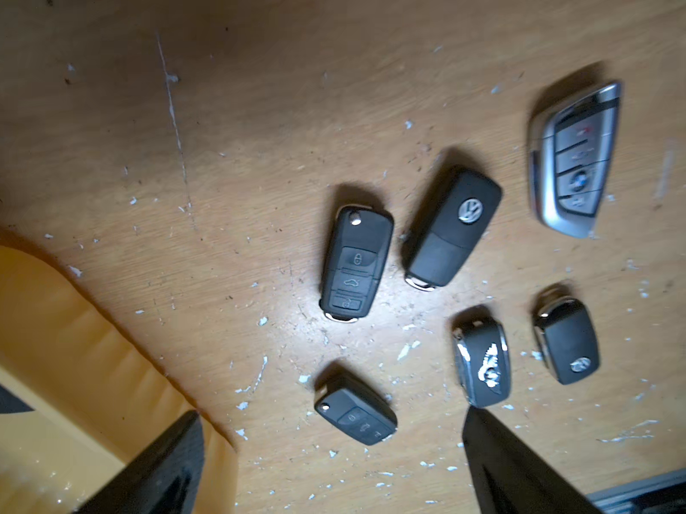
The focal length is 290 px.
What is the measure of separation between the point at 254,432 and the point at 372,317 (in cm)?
12.9

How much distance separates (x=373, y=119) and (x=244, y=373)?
0.568ft

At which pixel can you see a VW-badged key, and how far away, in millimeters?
[454,229], 162 millimeters

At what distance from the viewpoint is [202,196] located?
0.497 ft

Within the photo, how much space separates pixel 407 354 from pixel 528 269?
0.320 ft

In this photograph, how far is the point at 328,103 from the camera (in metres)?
0.14

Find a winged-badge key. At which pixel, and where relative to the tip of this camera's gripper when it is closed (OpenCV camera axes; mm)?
[483, 356], offset (99, 12, 104)

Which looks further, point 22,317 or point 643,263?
point 643,263

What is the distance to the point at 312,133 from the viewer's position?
0.15 m

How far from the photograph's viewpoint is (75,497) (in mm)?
218

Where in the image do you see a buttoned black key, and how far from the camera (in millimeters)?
(355, 262), 161 millimeters

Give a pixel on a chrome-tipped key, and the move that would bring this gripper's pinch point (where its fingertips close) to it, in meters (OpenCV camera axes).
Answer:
(567, 341), offset (0.160, 0.004, 0.112)

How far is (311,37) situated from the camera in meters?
0.13

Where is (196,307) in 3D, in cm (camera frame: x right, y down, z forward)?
(-9.1, 3.0, 17.4)

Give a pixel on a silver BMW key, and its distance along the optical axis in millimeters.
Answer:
[574, 159], 159 millimeters

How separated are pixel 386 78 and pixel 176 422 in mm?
160

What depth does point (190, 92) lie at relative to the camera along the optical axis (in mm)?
134

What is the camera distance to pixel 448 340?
213 mm

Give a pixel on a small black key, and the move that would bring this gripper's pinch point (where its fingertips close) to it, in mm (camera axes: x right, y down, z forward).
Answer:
(353, 416), offset (11, 54, 108)

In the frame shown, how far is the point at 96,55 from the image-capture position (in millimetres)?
124

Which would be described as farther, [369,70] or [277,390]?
[277,390]

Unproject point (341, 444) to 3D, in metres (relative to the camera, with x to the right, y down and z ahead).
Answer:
(-0.001, 0.146, 0.238)

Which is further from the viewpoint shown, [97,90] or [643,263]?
[643,263]
